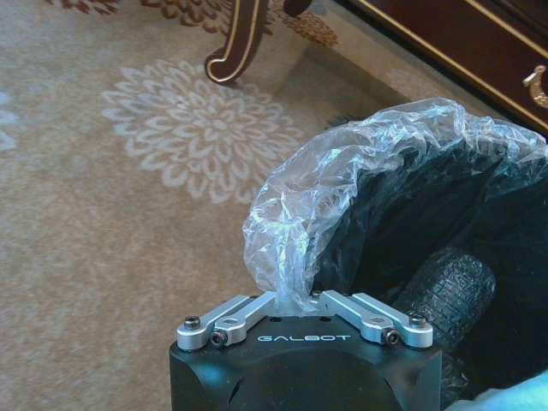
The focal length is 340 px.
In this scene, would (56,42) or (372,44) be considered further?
(372,44)

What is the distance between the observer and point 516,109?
0.688 metres

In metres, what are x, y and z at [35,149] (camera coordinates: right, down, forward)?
(-0.373, -0.094, 0.519)

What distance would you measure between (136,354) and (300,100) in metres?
0.775

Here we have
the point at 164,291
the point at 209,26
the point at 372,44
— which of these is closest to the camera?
the point at 164,291

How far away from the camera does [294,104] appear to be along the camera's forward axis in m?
0.941

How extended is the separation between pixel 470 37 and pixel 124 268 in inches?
28.48

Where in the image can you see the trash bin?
(402, 215)

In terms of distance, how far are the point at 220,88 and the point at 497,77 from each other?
1.963ft

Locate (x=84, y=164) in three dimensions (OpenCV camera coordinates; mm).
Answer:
(-309, -73, 541)

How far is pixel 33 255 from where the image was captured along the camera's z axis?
432mm

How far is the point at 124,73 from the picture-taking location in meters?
0.712

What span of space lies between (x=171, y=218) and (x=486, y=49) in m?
0.659

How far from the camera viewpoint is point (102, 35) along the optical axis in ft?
2.464

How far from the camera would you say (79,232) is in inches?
18.72

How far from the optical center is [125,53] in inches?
29.57

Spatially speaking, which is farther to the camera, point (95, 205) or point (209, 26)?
point (209, 26)

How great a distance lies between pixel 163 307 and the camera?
1.532 ft
